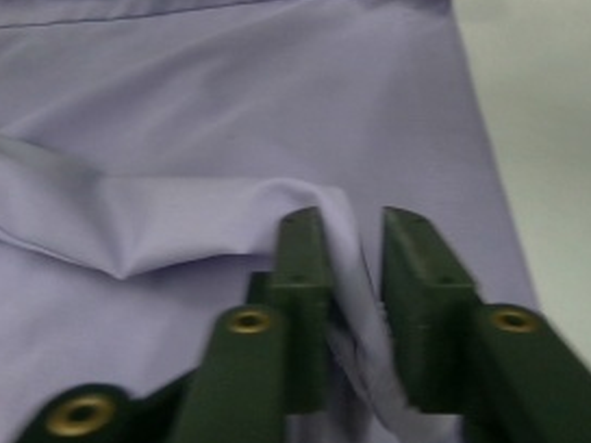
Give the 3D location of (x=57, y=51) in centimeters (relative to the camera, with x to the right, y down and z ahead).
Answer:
(-10.1, -7.2, 20.1)

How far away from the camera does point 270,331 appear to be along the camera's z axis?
0.225ft

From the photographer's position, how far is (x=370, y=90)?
7.29 inches

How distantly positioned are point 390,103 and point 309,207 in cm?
7.9

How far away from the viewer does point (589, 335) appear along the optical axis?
0.466ft

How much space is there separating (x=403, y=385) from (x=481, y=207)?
0.319 ft

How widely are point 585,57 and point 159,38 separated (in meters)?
0.183

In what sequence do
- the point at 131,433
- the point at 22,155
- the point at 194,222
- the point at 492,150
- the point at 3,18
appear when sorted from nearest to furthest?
1. the point at 131,433
2. the point at 194,222
3. the point at 22,155
4. the point at 492,150
5. the point at 3,18

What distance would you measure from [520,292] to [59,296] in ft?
0.442

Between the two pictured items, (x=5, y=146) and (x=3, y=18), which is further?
(x=3, y=18)

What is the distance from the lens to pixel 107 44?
0.201 m

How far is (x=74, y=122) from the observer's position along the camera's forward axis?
173 mm

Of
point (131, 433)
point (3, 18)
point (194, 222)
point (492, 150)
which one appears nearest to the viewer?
point (131, 433)

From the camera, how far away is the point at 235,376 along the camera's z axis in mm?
60

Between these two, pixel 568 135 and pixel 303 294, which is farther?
pixel 568 135

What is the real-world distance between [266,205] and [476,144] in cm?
9.2

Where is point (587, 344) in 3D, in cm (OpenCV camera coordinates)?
(8.9, 3.8, 14.1)

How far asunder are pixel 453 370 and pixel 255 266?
0.224 feet

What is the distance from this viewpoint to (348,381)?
102 millimetres

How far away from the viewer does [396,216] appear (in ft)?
0.367

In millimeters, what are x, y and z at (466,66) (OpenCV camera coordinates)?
(72, -66, 195)

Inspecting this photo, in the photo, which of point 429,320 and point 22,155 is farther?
point 22,155

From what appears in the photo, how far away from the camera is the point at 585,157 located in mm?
173
